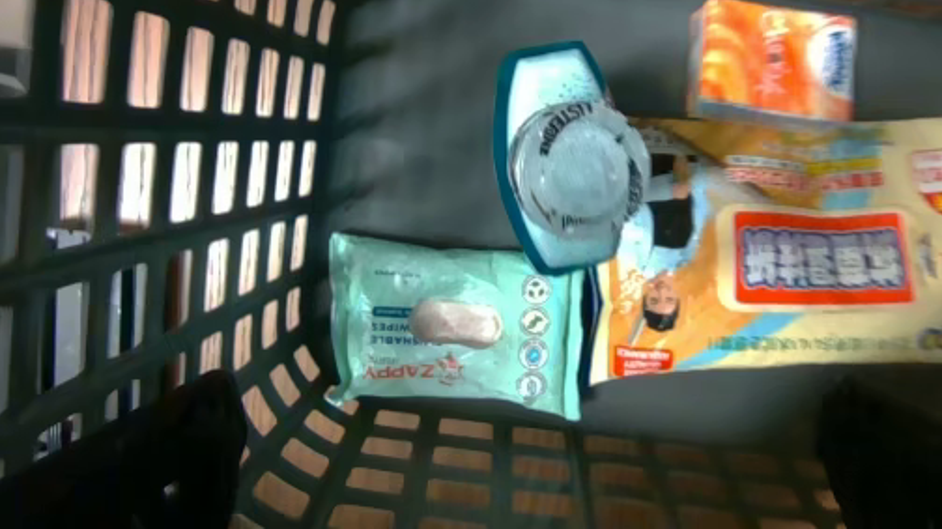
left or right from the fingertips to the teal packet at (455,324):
left
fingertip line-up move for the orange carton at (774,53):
4.5 inches right and 0.3 inches up
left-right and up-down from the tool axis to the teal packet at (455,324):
1.3 inches left and 4.4 inches down
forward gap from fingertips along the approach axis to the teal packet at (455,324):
6.4 inches
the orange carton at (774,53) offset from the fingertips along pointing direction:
8.1 inches
